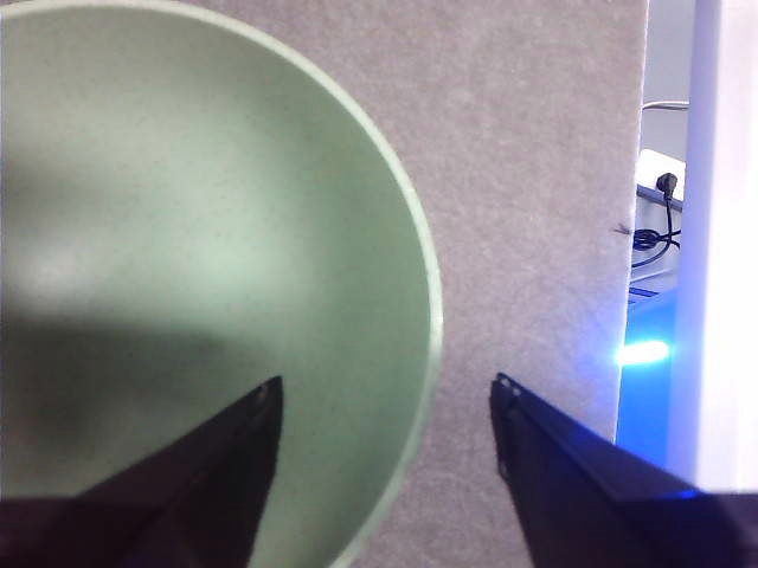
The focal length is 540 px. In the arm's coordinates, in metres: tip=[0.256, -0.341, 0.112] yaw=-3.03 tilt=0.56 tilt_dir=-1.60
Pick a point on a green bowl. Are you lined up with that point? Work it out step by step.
Green bowl: pixel (217, 233)
Where the gripper would land: (385, 393)
Error right in the picture ~ -0.058 m
Error up in the picture ~ 0.059 m
Picture right, in the arm's axes = (cos(yaw), sin(yaw)) = (cos(-3.03), sin(-3.03)) = (-0.994, -0.111)
Picture up, in the arm's axes = (-sin(yaw), cos(yaw)) = (0.111, -0.994)
Move = error right * picture right + error up * picture up = -0.058 * (-0.994, -0.111) + 0.059 * (0.111, -0.994) = (0.064, -0.052) m
Goal = tip + move = (0.256, -0.341) + (0.064, -0.052) = (0.320, -0.393) m
Length of the move = sqrt(0.064**2 + (-0.052)**2) = 0.082 m
Lined up (within 0.02 m)? 0.082 >= 0.02, so no
